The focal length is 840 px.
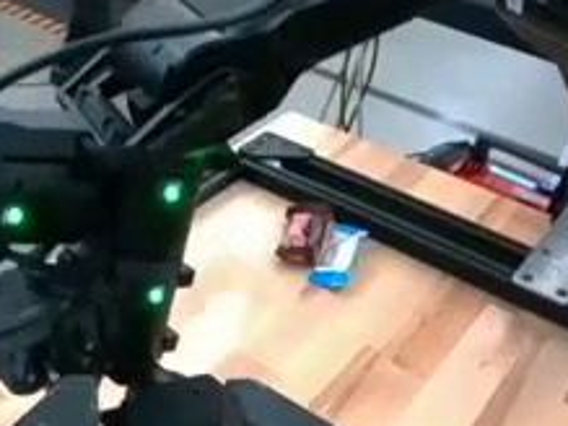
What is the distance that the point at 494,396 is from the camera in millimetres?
701

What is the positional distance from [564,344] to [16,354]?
0.525 metres

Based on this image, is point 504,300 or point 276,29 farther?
point 504,300

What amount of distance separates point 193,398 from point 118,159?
0.128m

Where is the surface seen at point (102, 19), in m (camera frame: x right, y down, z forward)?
(-0.637, -0.679, 2.930)

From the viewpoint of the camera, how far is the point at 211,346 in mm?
674

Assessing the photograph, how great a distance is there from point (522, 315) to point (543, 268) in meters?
0.056

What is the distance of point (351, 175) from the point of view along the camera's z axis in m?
0.925

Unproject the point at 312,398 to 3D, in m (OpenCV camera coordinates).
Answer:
(0.019, 0.141, 0.651)

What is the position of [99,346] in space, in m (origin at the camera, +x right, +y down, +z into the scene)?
(-0.094, 0.068, 0.420)

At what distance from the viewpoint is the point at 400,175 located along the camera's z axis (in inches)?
38.08

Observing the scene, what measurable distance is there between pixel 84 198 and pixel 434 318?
44.5 centimetres

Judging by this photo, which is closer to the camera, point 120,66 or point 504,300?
point 120,66

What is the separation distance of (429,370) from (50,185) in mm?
419

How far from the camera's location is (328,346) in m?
0.706

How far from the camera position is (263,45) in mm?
405

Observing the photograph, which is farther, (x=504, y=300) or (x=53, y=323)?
(x=504, y=300)

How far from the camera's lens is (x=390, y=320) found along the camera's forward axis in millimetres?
754

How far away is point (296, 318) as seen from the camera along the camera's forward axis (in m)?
0.730

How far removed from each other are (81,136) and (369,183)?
56.0cm

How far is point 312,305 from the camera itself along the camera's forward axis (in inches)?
29.48
